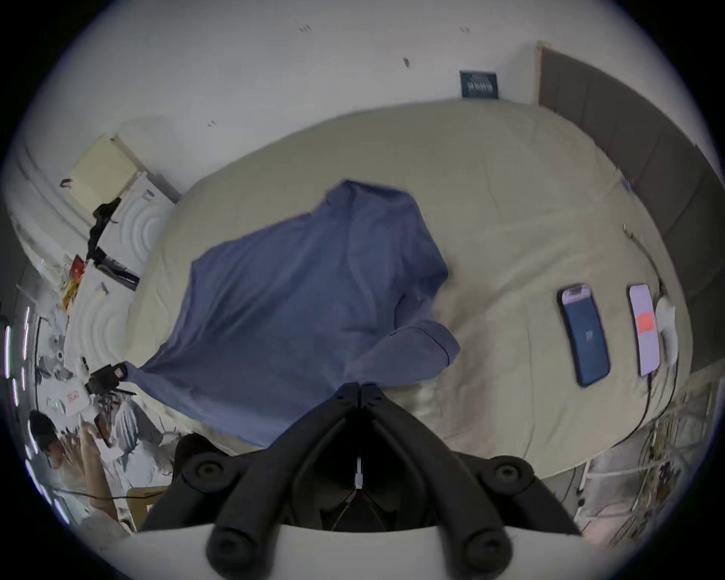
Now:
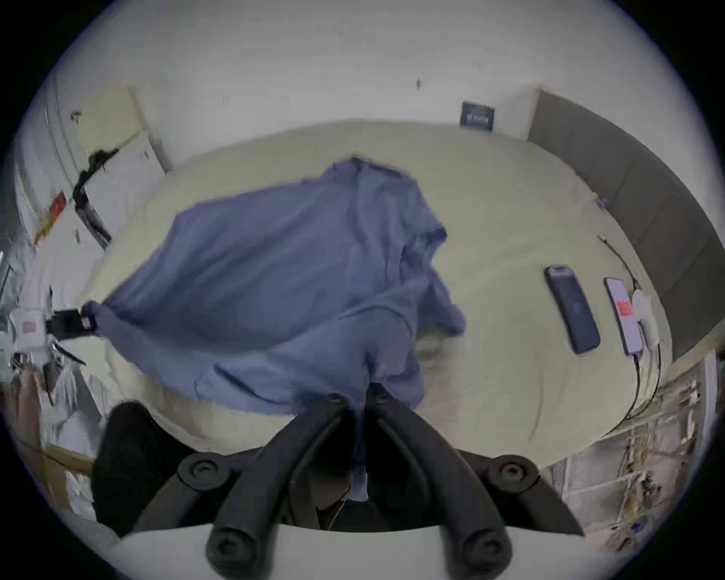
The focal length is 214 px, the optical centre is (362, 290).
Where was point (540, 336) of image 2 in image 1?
[543, 373]
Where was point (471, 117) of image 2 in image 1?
[472, 85]
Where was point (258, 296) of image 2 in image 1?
[281, 354]
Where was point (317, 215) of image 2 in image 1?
[320, 262]
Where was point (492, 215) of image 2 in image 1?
[503, 229]
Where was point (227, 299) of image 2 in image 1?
[256, 357]
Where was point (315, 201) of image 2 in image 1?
[315, 243]
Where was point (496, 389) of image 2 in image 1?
[489, 428]
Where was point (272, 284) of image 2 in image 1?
[291, 343]
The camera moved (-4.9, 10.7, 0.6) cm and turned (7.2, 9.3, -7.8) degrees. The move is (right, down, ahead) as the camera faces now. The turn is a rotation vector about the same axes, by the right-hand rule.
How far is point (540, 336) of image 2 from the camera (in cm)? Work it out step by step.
Same point in image 1: (543, 373)
Lens distortion: too large to triangulate
Estimated depth: about 21.8 cm
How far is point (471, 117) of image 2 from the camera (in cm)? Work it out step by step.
Same point in image 1: (472, 85)
Lens distortion: too large to triangulate
Estimated depth: about 73.6 cm
